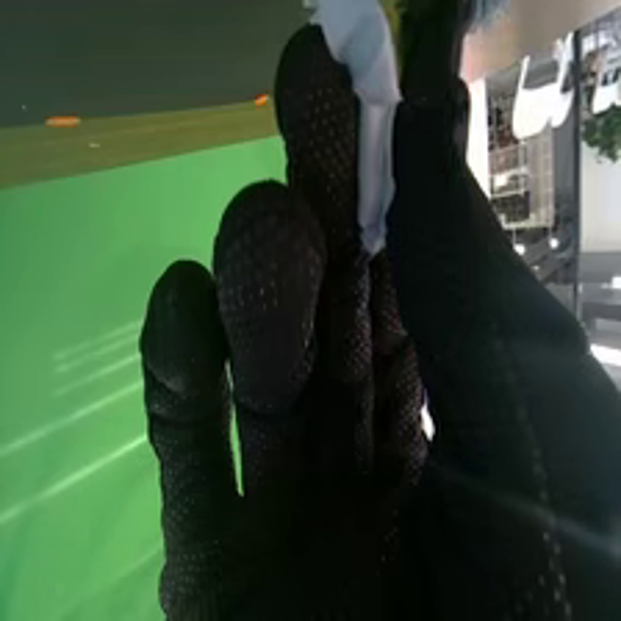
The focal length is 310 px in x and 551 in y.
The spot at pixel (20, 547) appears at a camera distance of 941mm.
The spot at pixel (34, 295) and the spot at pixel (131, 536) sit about 524mm from each other.
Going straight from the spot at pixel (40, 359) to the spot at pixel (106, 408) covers 195mm.
